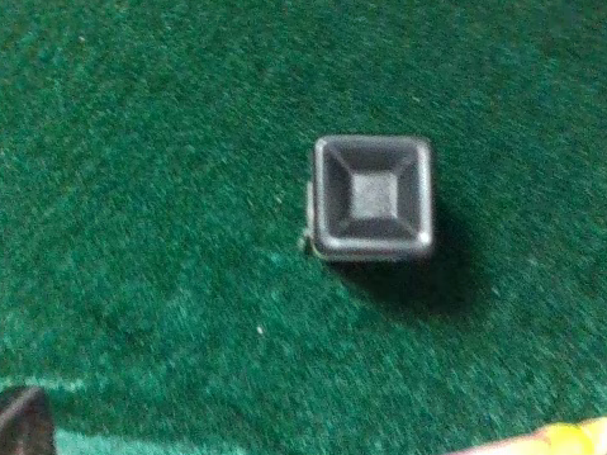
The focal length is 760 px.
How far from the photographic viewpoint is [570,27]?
1.061ft

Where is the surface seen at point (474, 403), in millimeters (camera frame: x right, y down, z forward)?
(71, 73, 316)

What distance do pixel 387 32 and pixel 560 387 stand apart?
165 millimetres

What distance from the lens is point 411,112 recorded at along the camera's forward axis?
0.322 m

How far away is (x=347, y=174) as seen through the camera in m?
0.248

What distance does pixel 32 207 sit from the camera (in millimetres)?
324

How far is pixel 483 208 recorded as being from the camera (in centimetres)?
32.0

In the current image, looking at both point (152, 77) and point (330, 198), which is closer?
point (330, 198)

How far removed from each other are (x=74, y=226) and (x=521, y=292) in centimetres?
18.9

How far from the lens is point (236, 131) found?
323mm

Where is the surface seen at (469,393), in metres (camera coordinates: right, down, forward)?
(0.069, 0.069, 0.316)

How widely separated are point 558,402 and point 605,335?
34 mm

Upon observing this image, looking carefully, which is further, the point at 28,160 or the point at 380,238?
the point at 28,160

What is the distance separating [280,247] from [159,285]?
5.3 centimetres

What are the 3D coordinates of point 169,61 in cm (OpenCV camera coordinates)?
(-5.6, -7.0, 32.5)

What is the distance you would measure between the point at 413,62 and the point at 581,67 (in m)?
0.071

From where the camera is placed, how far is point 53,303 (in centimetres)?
32.1

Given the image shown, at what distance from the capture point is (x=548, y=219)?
31.9 cm

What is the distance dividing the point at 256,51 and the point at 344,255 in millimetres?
121

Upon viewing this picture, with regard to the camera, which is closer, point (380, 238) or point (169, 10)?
point (380, 238)

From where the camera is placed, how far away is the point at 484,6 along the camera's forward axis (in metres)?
0.324
